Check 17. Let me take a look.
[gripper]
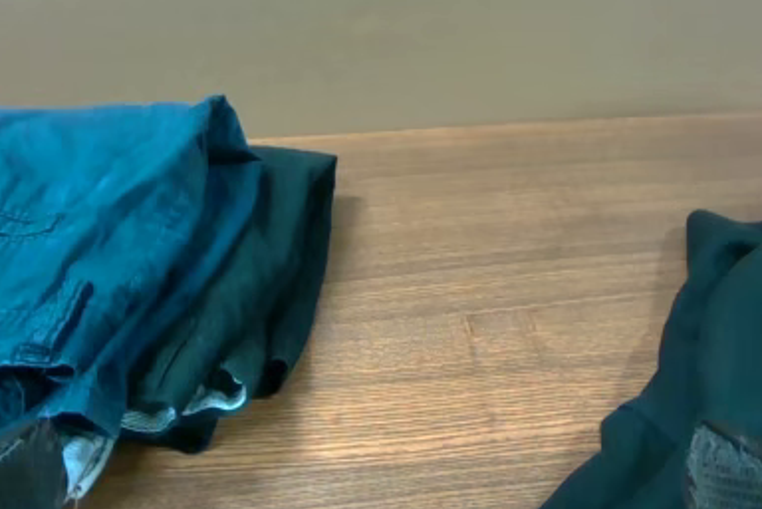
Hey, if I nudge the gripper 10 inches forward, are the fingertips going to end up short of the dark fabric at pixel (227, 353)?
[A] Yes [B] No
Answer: [B]
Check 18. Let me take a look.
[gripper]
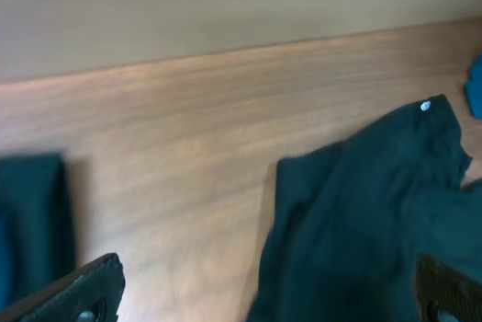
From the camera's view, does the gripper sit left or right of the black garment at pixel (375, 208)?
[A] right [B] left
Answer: [B]
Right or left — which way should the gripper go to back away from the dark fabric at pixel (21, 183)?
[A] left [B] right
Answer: [B]
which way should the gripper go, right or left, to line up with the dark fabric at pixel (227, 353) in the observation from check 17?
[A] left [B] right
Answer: [A]
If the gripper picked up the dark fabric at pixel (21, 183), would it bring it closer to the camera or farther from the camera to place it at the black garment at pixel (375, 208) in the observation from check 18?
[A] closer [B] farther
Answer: [B]
